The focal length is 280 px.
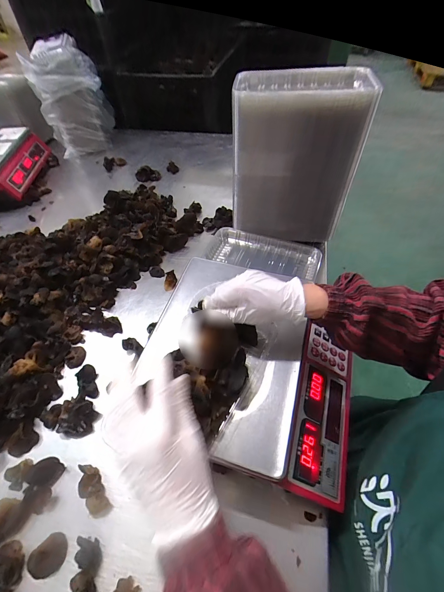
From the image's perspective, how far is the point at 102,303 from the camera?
0.593m

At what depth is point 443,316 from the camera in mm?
337

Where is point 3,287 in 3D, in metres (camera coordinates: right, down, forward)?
(-0.426, -0.016, 0.551)

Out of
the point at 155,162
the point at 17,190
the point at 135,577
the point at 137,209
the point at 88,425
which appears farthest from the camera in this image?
the point at 155,162

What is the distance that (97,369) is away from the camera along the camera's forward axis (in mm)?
515

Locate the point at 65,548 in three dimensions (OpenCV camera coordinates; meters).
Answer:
(-0.200, 0.323, 0.361)

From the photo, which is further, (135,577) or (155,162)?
(155,162)

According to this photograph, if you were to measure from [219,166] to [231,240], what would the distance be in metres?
0.485

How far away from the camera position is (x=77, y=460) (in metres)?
0.423

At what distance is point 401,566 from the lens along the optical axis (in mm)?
213

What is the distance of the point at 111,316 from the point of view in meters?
0.583

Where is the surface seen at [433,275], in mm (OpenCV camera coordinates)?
(1385, -134, 1848)

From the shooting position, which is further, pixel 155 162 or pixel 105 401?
pixel 155 162

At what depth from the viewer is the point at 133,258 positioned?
65.9cm

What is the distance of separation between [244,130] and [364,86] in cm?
23.3

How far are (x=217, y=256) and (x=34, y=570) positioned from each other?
22.28 inches

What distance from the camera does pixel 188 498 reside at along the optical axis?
231mm

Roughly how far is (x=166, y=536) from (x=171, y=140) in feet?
4.083

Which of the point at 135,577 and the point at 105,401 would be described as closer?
the point at 135,577

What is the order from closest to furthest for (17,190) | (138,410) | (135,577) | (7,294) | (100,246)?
(138,410), (135,577), (7,294), (100,246), (17,190)

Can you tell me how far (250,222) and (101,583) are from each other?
646 millimetres

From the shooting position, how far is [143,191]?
87.0 cm

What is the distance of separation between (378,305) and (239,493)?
0.307m
